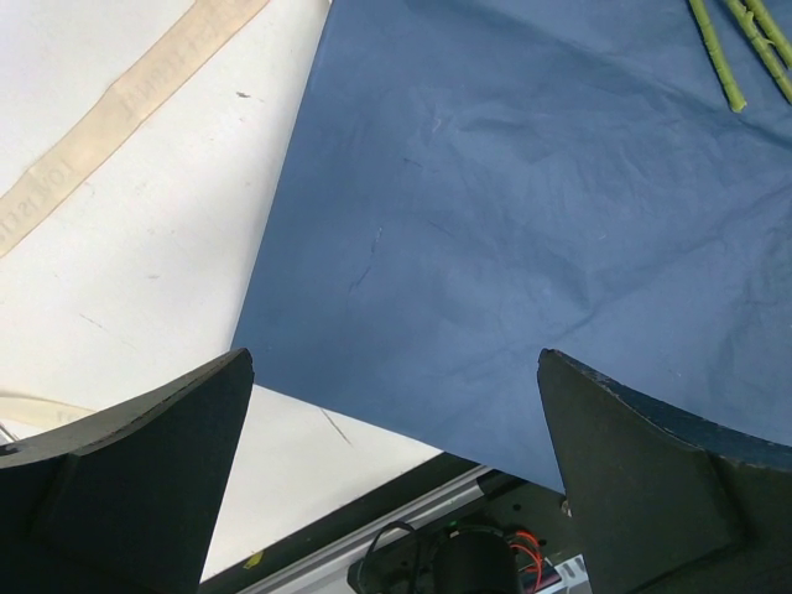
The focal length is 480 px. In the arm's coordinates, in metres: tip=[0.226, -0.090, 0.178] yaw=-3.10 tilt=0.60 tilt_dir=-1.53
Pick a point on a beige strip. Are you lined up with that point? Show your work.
Beige strip: pixel (210, 24)
Where the gripper would land if lowered straight down: (405, 266)
Gap right in the image ~ -0.108 m
Gap up in the image ~ 0.139 m
Image right, in the arm's axes = (cos(yaw), sin(yaw)) = (cos(-3.10), sin(-3.10)) = (-0.999, -0.042)
Image up, in the arm's axes = (-sin(yaw), cos(yaw)) = (0.042, -0.999)
Move = gap right * image right + gap up * image up = -0.108 * (-0.999, -0.042) + 0.139 * (0.042, -0.999) = (0.114, -0.134) m
New position = tip + move = (0.226, -0.090) + (0.114, -0.134) = (0.340, -0.224) m
Distance to move = sqrt(0.114**2 + (-0.134)**2) = 0.176 m
Lined up (within 0.02 m)? 0.176 >= 0.02, so no
